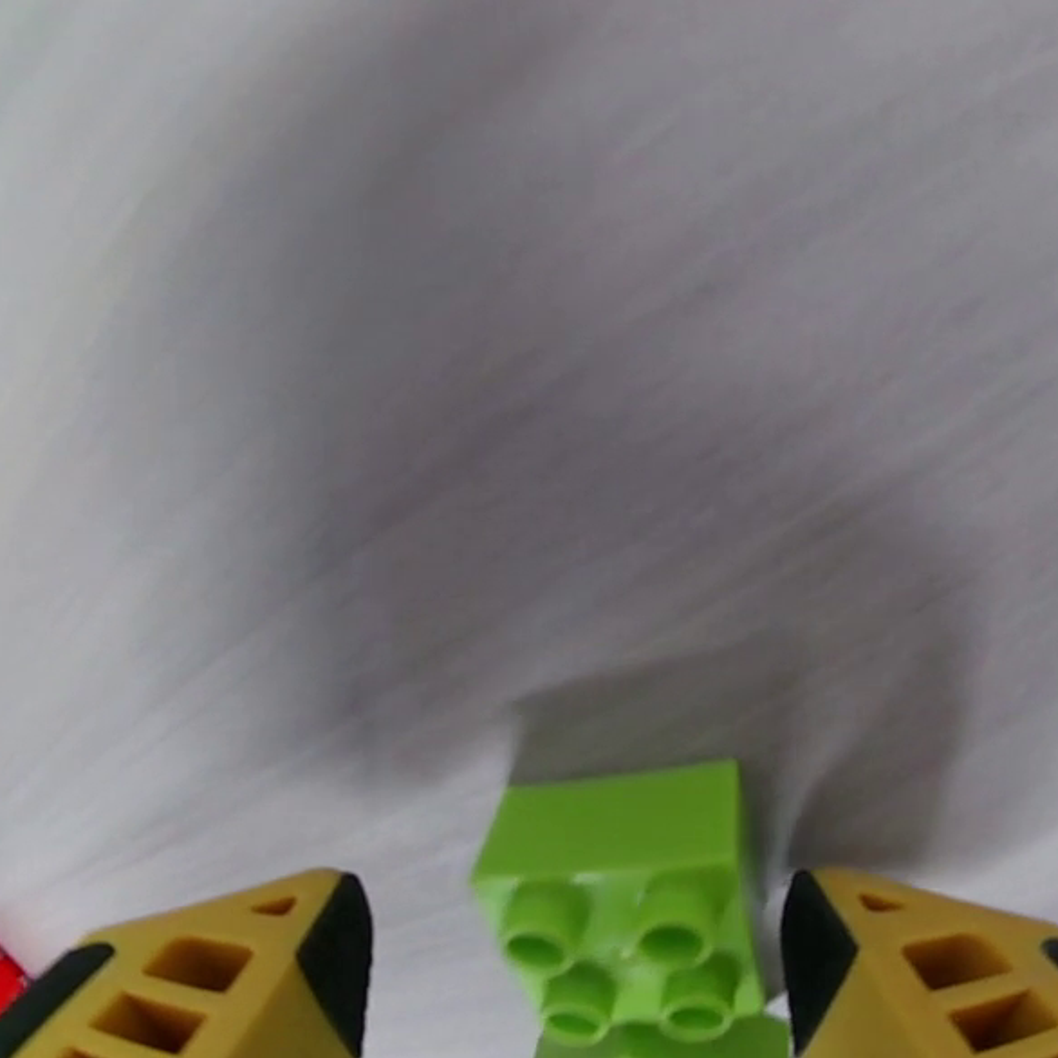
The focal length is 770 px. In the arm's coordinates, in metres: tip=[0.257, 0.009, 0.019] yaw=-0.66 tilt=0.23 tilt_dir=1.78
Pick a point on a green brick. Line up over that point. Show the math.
Green brick: at (611, 883)
Going straight down, the gripper lands at: (607, 912)
Offset right in the picture ≈ 0.002 m
Offset up in the picture ≈ 0.014 m
Picture right, in the arm's axes = (cos(yaw), sin(yaw)) = (cos(-0.66), sin(-0.66)) = (0.790, -0.613)
Picture up, in the arm's axes = (-sin(yaw), cos(yaw)) = (0.613, 0.790)
Move = offset right * picture right + offset up * picture up = 0.002 * (0.790, -0.613) + 0.014 * (0.613, 0.790) = (0.010, 0.010) m
New position = tip + move = (0.257, 0.009) + (0.010, 0.010) = (0.267, 0.019) m
Distance to move = sqrt(0.010^2 + 0.010^2) = 0.014 m
Lined up already (within 0.02 m)? 0.014 < 0.02, so yes
